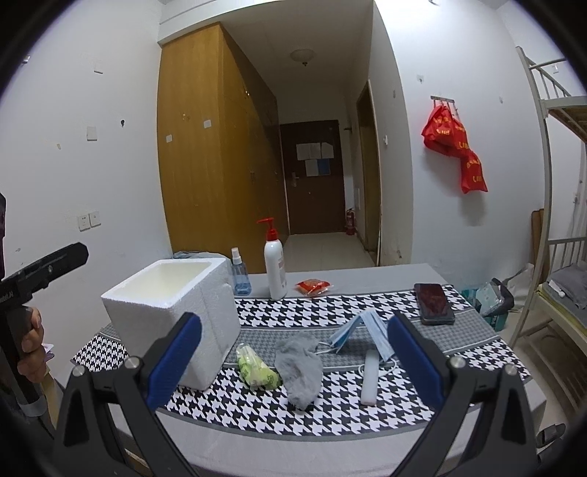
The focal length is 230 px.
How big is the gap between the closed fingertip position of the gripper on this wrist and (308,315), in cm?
37.0

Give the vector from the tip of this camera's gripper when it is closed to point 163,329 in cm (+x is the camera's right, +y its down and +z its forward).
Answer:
(-17.6, 7.1, 12.4)

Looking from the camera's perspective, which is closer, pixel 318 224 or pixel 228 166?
pixel 228 166

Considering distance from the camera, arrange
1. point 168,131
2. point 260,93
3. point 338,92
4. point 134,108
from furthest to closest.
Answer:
point 338,92
point 260,93
point 168,131
point 134,108

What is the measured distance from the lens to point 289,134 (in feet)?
12.055

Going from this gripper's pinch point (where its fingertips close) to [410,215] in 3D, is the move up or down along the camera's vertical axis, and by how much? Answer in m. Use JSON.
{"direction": "up", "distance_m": 0.270}

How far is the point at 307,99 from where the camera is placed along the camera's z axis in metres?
3.410

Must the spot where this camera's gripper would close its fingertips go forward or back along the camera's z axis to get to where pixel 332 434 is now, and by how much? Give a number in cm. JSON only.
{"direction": "forward", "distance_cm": 7.9}

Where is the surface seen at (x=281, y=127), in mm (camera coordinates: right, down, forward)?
(-226, -2207, 3647)

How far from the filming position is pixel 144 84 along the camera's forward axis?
1121 millimetres

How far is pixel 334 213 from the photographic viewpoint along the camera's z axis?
13.203 ft

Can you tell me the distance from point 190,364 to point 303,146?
157.69 inches

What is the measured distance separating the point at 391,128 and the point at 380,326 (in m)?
1.685

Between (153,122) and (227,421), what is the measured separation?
6.579 feet

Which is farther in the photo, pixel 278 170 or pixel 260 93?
pixel 278 170

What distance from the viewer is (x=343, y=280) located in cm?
62.4

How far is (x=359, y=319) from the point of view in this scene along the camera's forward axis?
1.110 feet

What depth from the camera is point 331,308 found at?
496mm

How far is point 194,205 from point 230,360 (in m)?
1.489

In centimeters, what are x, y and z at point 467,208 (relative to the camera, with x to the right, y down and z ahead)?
(123.7, -29.4, 123.4)

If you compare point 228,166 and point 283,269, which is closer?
point 283,269

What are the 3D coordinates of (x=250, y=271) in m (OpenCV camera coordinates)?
(-0.395, 0.195, 2.023)

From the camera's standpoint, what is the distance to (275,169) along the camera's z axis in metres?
3.240

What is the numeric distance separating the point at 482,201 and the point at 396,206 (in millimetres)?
735

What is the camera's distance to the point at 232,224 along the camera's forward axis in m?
1.667

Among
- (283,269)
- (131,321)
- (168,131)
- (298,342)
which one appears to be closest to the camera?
(131,321)
